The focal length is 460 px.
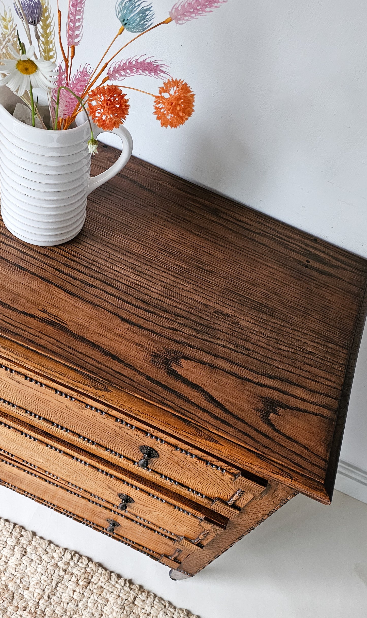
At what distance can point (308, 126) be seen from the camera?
81 cm

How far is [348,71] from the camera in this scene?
73 cm

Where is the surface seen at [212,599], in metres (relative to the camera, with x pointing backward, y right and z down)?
(-1.16, 0.07, 0.73)

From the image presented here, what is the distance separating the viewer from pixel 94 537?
119 cm

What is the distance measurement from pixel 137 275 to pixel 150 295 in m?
0.04

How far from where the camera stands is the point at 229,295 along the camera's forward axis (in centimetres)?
75

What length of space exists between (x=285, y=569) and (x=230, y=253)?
0.93m

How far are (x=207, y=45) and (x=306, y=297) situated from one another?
0.46 metres

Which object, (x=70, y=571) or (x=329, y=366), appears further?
(x=70, y=571)

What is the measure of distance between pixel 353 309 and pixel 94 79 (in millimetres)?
551

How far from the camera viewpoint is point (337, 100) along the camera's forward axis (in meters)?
0.76

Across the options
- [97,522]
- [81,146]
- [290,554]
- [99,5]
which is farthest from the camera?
[290,554]

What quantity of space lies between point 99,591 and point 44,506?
25 cm

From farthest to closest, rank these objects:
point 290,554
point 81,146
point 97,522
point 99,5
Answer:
1. point 290,554
2. point 97,522
3. point 99,5
4. point 81,146

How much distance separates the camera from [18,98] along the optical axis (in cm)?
66

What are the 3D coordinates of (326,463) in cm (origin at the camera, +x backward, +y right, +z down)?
(-59, 18, 20)

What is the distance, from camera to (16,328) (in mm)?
619

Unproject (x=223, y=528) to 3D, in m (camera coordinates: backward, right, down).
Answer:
(-0.77, 0.07, 0.37)

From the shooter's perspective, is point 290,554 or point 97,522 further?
point 290,554

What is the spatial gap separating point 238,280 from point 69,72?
15.7 inches

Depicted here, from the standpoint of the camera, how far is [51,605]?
3.53 ft

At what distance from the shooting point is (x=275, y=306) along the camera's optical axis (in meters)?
0.76
